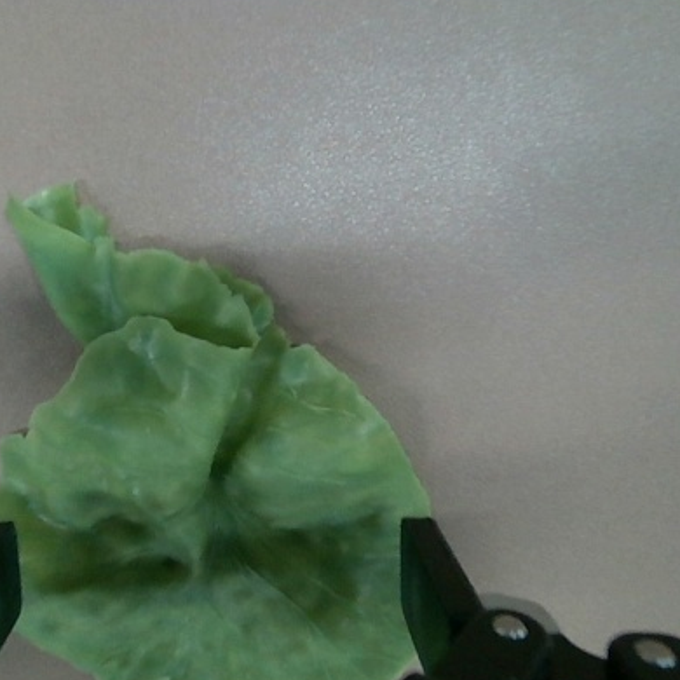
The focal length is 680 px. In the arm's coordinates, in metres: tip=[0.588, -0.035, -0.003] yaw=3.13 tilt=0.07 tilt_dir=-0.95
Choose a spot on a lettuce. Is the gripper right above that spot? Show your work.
Lettuce: pixel (210, 492)
Going straight down, the gripper lands at: (210, 531)
Gap right in the picture ≈ 0.000 m
Gap up in the picture ≈ 0.010 m
Picture right, in the arm's axes = (cos(yaw), sin(yaw)) = (cos(3.13), sin(3.13)) = (-1.000, 0.012)
Picture up, in the arm's axes = (-sin(yaw), cos(yaw)) = (-0.012, -1.000)
Move = gap right * picture right + gap up * picture up = 0.000 * (-1.000, 0.012) + 0.010 * (-0.012, -1.000) = (0.000, -0.010) m
Target = tip + move = (0.588, -0.035) + (0.000, -0.010) = (0.588, -0.045) m
Distance to move = sqrt(0.000^2 + (-0.010)^2) = 0.010 m
Lined up (within 0.02 m)? 0.010 < 0.02, so yes
